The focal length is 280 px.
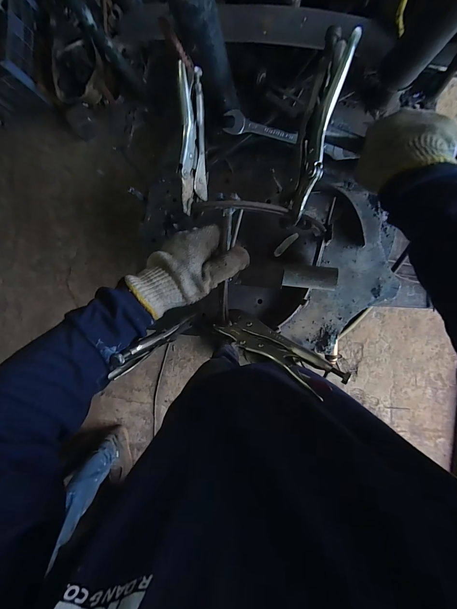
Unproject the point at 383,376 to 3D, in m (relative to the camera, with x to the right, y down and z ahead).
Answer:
(0.672, 0.310, 1.190)

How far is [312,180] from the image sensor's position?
31.8 cm

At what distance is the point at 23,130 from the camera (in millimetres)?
1541

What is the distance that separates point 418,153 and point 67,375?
1.377 ft

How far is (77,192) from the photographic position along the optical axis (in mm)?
1439

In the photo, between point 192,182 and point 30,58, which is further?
point 30,58

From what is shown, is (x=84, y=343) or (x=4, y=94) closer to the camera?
(x=84, y=343)

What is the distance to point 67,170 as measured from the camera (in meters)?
1.401

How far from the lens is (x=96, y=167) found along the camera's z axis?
4.746 ft

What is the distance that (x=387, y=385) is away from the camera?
119.2 cm

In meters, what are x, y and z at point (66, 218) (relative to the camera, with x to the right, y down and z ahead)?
(-0.849, -0.453, 1.446)

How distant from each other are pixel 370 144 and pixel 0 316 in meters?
1.905

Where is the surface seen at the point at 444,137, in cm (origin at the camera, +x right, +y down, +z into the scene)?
(23.3, -18.0, 29.7)

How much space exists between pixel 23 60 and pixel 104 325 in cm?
179.4

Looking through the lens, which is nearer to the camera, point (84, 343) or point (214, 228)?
point (84, 343)

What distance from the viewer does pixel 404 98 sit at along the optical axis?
1.447 ft

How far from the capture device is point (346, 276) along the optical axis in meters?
0.419

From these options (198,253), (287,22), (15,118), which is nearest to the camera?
(198,253)

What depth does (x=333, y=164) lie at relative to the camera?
436 mm

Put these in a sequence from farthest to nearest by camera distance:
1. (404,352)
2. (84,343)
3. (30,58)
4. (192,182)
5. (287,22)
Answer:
1. (30,58)
2. (404,352)
3. (287,22)
4. (192,182)
5. (84,343)

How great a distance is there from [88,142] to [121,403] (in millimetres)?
1360

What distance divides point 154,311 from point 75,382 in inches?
4.13

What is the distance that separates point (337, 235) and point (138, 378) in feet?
4.219
